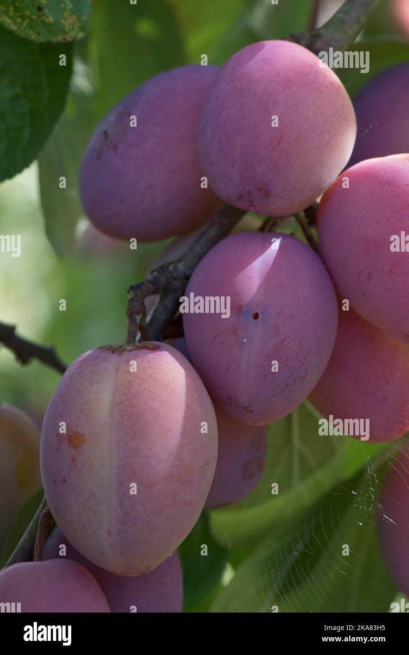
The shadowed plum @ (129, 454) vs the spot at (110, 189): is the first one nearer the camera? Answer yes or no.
Yes.
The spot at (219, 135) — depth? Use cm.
Roughly 25.3 centimetres.
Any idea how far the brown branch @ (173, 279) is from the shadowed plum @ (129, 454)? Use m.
Roughly 0.052 metres.
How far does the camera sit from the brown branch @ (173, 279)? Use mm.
Roughly 259 millimetres.
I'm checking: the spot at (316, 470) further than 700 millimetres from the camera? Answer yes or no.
No.
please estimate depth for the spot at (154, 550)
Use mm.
Roughly 229 millimetres.
